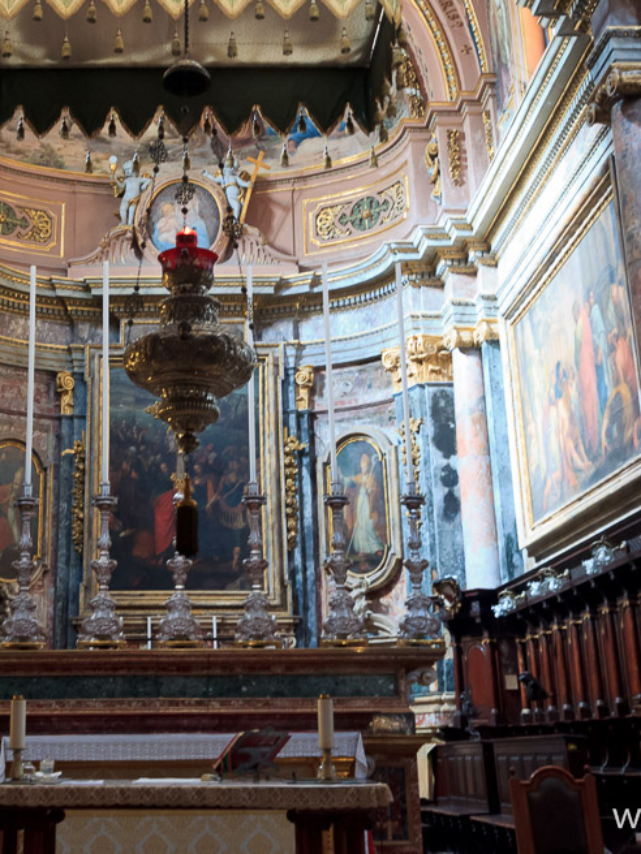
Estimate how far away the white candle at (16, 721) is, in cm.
514.1
